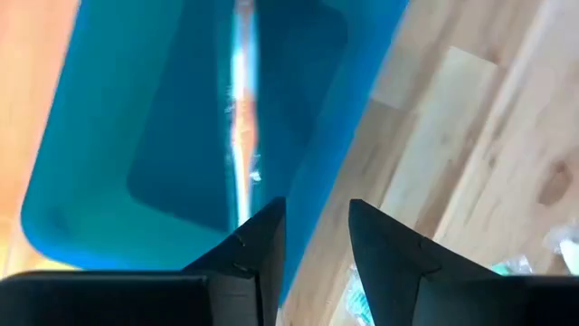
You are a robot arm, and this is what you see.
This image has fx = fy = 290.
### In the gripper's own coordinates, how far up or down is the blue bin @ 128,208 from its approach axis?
Go 35 mm down.

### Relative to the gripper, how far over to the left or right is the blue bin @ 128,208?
Should be 117 mm left.

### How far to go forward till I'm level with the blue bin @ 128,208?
I'd say 71 mm.

